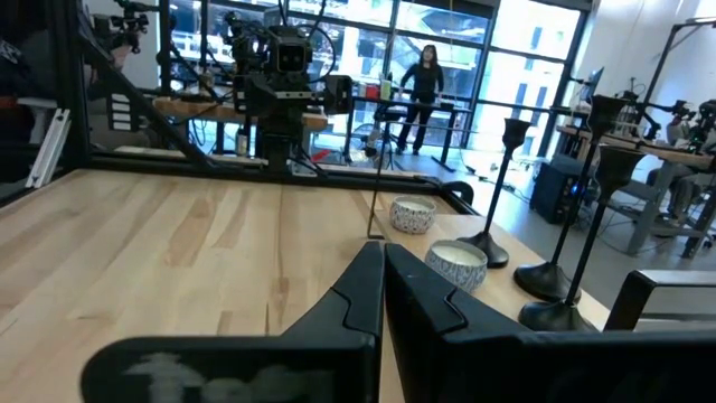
- between the point at 662,293 and the point at 674,174 which is further from camera
- The farther one is the point at 674,174.
- Distance of the point at 114,290 from the lens?
- The camera is 36.6 cm from the point at 114,290.
- Give the 3D distance separating the point at 652,75 and the point at 668,179.
- That's roughly 149.8 cm.
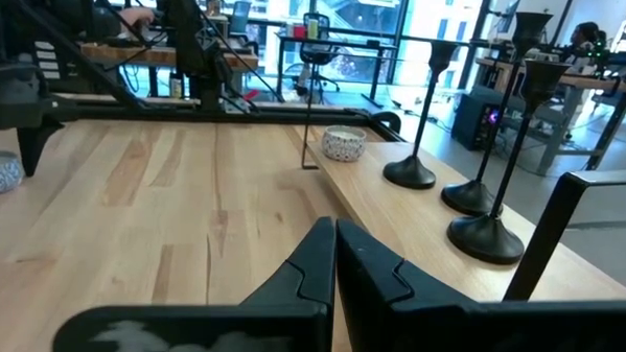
- between the point at 416,249 and the point at 546,89 which is further from camera
- The farther one is the point at 416,249.
- Distance of the point at 411,220 from the lens?
- The camera is 35.1 cm from the point at 411,220.
- Give the 3D distance separating the point at 593,235 and the point at 546,89.
- That's roughly 258.8 cm.
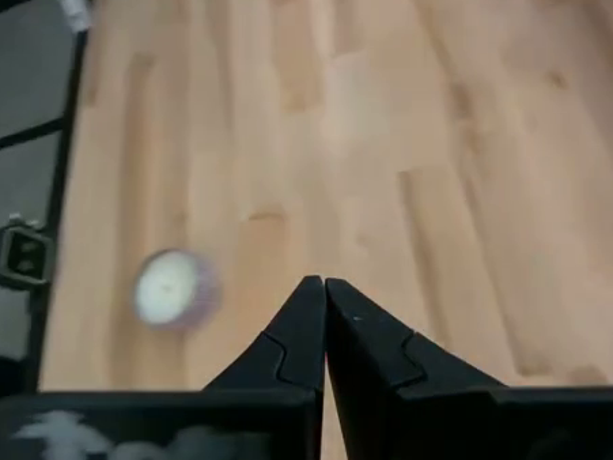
- between the point at 442,368 and the point at 286,244 which is further from camera
- The farther one is the point at 286,244.
- Distance of the point at 41,36 from the lens?
- The camera is 57.2 cm from the point at 41,36.
- Give the 3D distance separating the point at 286,244 and the point at 442,368.
- That's roughly 28.1 cm.
